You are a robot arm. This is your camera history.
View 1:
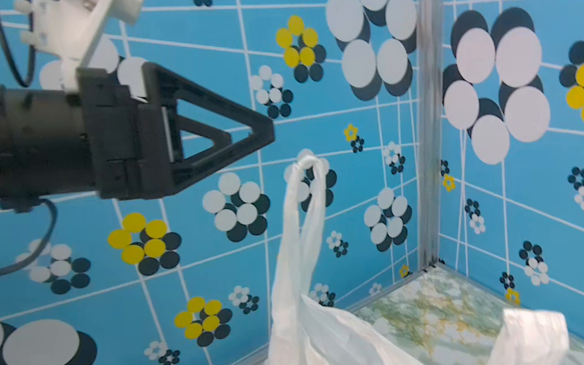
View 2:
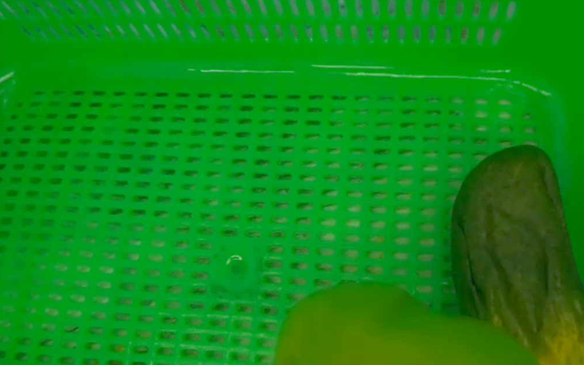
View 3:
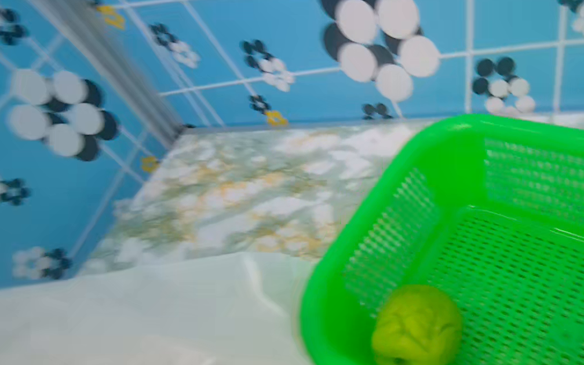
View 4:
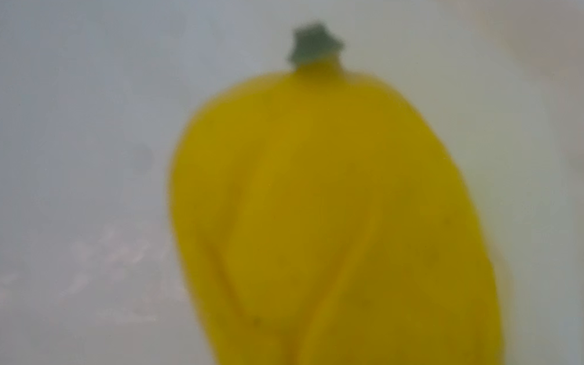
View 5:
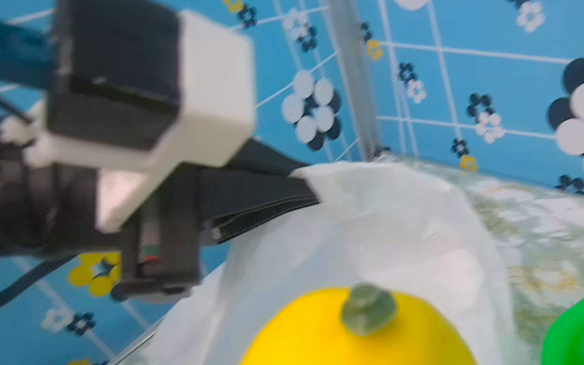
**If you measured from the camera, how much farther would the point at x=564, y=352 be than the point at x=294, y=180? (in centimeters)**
4

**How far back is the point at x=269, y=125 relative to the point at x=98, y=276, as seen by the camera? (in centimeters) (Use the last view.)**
11

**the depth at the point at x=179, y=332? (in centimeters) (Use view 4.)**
15

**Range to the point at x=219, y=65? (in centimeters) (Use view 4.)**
18

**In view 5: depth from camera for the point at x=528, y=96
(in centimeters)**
55

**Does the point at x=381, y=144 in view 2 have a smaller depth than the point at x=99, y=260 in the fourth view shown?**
no

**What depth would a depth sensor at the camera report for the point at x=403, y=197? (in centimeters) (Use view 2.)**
18

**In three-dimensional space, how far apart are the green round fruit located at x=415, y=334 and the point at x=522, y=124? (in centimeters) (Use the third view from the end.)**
20

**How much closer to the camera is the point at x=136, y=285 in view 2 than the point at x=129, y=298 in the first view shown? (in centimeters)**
45

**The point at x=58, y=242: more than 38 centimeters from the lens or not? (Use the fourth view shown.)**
no

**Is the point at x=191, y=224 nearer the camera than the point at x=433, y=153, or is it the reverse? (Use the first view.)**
point at x=191, y=224

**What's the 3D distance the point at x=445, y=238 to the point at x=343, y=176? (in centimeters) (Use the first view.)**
31

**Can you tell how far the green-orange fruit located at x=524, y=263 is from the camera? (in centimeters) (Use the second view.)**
11

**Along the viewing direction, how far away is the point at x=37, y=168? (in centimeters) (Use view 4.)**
17

